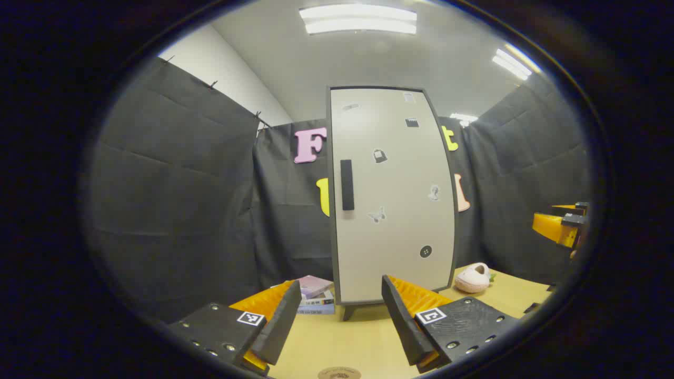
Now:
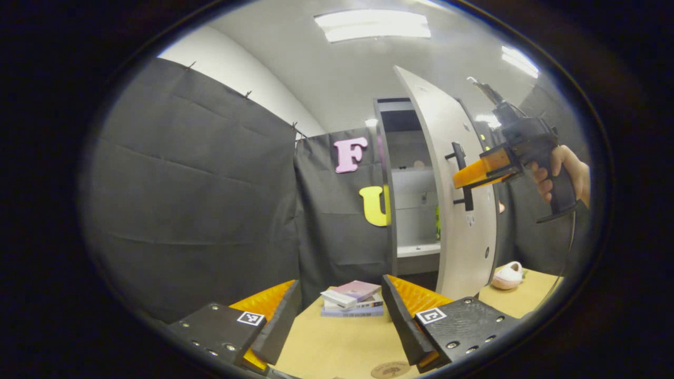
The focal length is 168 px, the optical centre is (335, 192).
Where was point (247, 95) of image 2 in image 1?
[213, 84]
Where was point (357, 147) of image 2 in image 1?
[317, 137]
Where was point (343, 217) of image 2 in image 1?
[298, 209]
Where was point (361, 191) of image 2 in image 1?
[318, 182]
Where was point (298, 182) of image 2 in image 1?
[256, 172]
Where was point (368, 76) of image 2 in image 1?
[342, 68]
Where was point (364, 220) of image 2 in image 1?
[319, 212]
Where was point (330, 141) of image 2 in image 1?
[291, 131]
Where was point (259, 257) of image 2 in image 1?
[215, 249]
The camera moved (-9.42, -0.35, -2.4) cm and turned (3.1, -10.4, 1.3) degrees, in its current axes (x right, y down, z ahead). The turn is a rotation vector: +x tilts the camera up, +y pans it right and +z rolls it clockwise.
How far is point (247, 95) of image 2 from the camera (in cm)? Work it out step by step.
Match in image 1: (213, 84)
Lens distortion: too large to triangulate
Depth by eye ≈ 96.0 cm
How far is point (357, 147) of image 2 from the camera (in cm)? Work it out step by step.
Match in image 1: (317, 137)
Lens distortion: too large to triangulate
Depth by eye ≈ 130.9 cm
